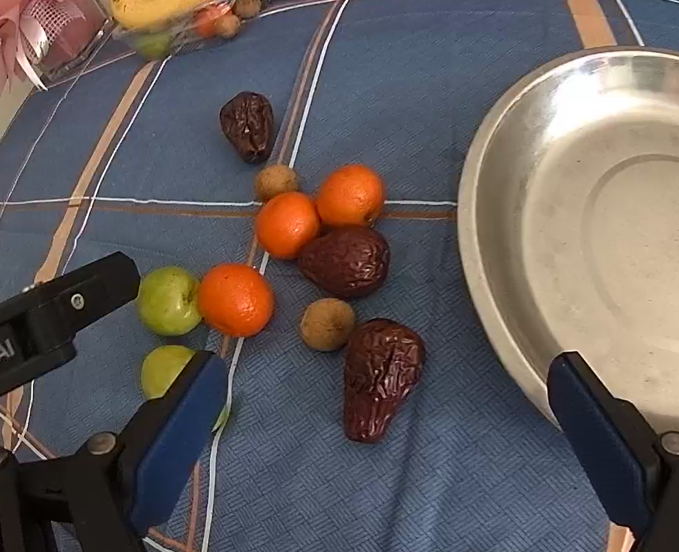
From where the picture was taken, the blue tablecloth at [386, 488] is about 17.0 cm away.
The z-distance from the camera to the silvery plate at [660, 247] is 16.5 cm.
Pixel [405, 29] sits 27.6 cm from the camera.
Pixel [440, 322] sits 19.2 cm from the camera.
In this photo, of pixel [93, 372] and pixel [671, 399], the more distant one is pixel [93, 372].
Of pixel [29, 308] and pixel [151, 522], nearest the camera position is pixel [151, 522].
